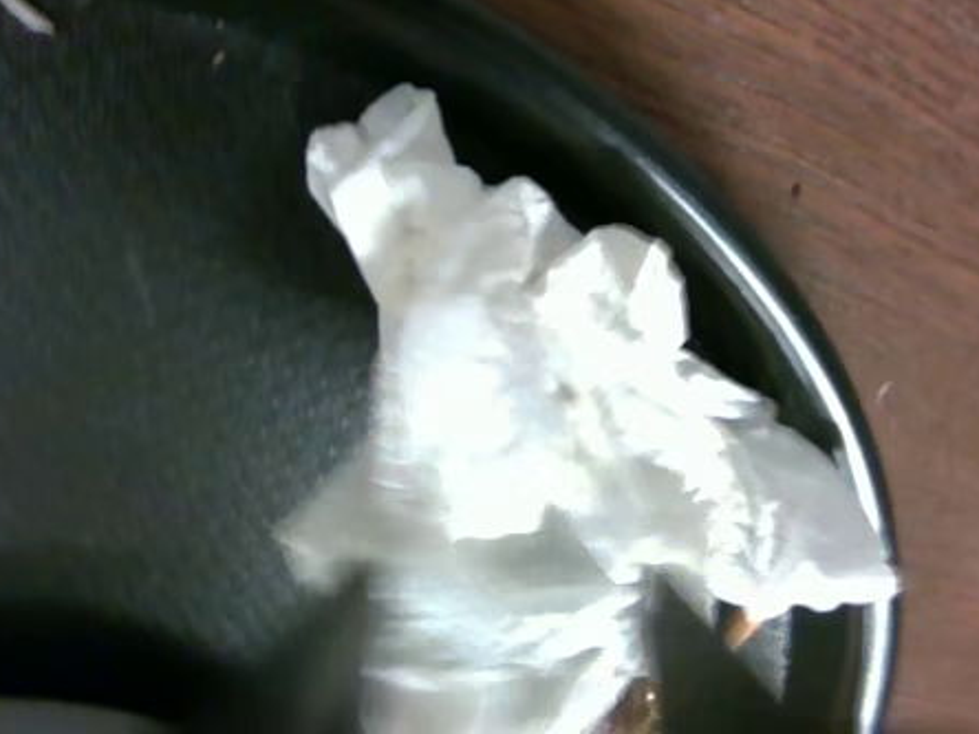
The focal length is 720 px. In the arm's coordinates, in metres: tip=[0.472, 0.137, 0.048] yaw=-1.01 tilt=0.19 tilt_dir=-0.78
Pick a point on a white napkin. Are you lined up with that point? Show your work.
White napkin: at (576, 466)
Spot straight below the gripper: (496, 578)
Error right in the image ~ 0.012 m
Error up in the image ~ 0.012 m
Image right, in the arm's axes = (cos(yaw), sin(yaw)) = (cos(-1.01), sin(-1.01)) = (0.532, -0.847)
Image up, in the arm's axes = (-sin(yaw), cos(yaw)) = (0.847, 0.532)
Move = error right * image right + error up * image up = 0.012 * (0.532, -0.847) + 0.012 * (0.847, 0.532) = (0.017, -0.004) m
Target = tip + move = (0.472, 0.137) + (0.017, -0.004) = (0.489, 0.133) m
Distance to move = sqrt(0.017**2 + (-0.004)**2) = 0.017 m
Lined up (within 0.02 m)? 0.017 < 0.02, so yes
